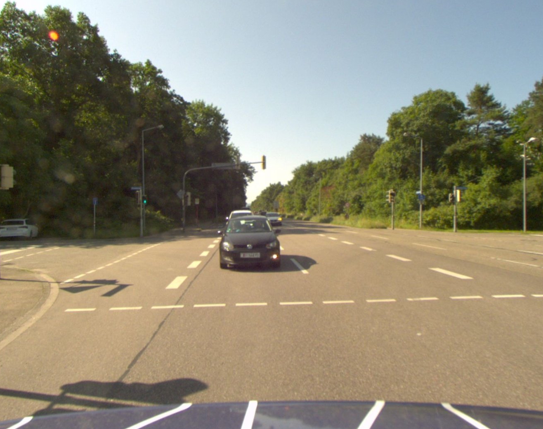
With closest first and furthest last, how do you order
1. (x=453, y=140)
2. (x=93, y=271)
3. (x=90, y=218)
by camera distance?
(x=93, y=271), (x=90, y=218), (x=453, y=140)

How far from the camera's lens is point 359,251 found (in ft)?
48.3

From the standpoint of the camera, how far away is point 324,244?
1784 centimetres

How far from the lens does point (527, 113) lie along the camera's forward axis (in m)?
50.0

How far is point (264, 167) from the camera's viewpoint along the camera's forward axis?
3225 cm

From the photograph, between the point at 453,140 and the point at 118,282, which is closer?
the point at 118,282

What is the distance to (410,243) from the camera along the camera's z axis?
755 inches

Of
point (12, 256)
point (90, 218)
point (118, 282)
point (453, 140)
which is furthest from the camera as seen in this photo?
point (453, 140)

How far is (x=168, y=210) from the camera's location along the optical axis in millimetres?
40460

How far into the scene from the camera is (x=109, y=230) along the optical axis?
1103 inches

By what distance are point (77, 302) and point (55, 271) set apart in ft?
16.0

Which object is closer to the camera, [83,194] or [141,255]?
[141,255]

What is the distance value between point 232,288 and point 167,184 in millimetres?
40671

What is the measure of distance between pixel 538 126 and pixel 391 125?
16.5 meters

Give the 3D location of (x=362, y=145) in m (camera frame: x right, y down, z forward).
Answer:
(14.35, -11.01, 60.91)

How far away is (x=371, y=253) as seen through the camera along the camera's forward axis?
13985mm

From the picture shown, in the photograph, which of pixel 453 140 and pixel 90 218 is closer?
pixel 90 218

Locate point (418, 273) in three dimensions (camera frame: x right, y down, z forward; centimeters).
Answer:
(362, 147, 960)

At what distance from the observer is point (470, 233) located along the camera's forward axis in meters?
28.0

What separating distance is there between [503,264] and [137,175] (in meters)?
36.9

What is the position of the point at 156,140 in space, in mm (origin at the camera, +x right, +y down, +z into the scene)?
(-13208, -8431, 42048)

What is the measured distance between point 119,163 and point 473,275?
41.2 metres

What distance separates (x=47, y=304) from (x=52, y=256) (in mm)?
8478
